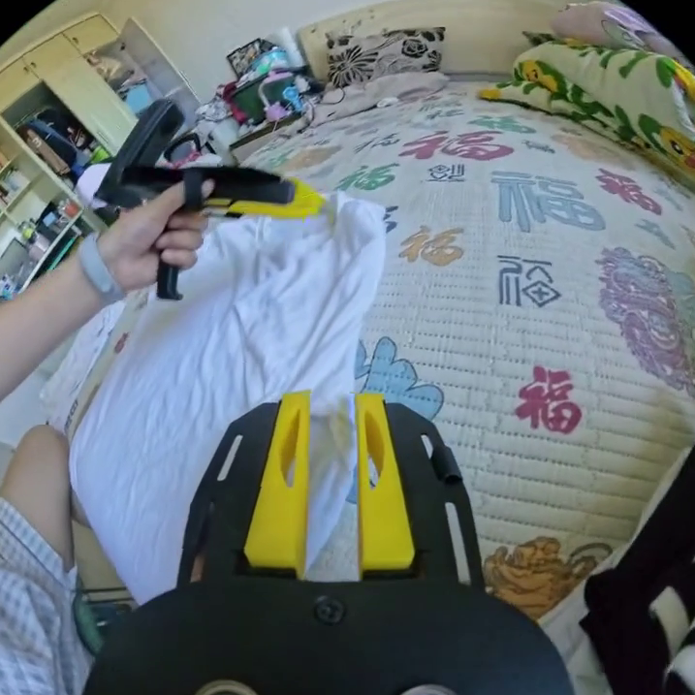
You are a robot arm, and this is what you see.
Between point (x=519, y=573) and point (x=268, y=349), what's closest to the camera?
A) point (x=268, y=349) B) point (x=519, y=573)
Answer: B) point (x=519, y=573)
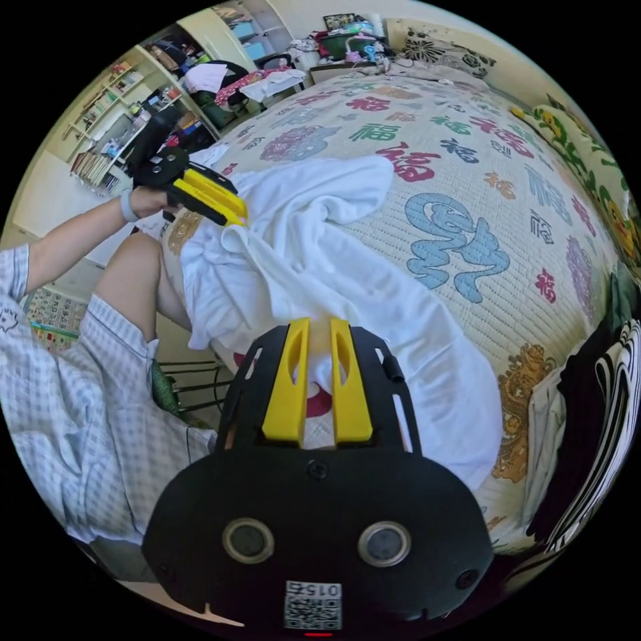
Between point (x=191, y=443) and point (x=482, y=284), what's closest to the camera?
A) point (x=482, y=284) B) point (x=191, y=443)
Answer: A) point (x=482, y=284)
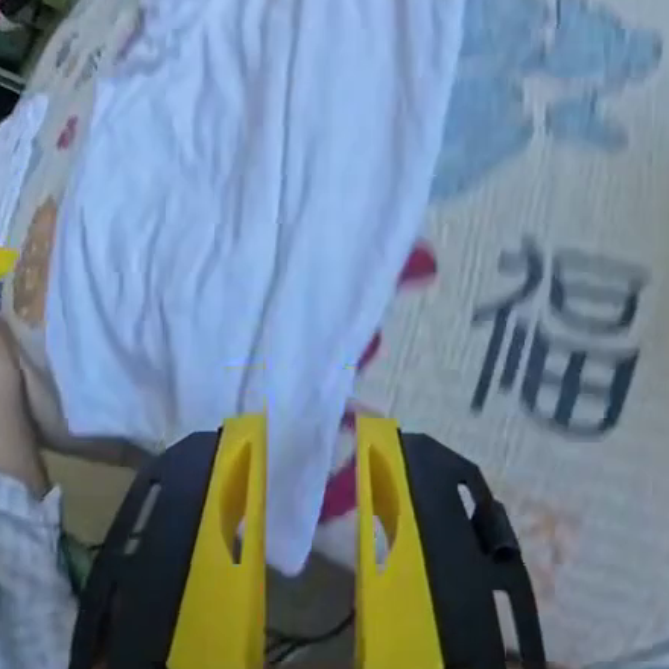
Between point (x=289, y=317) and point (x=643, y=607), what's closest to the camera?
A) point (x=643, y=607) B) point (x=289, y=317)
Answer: A) point (x=643, y=607)
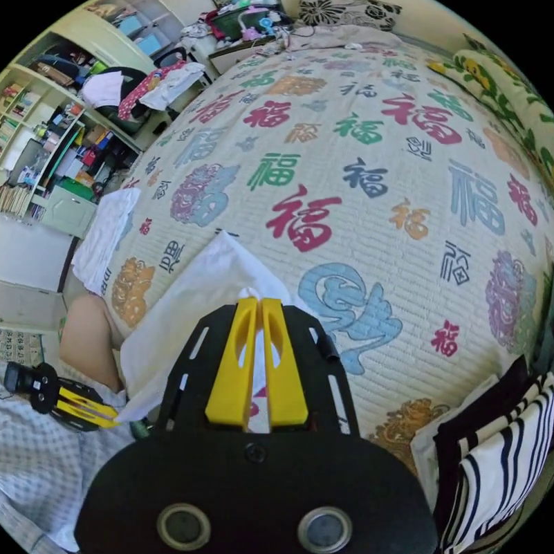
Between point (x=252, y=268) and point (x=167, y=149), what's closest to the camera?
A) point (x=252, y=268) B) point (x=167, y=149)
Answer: A) point (x=252, y=268)
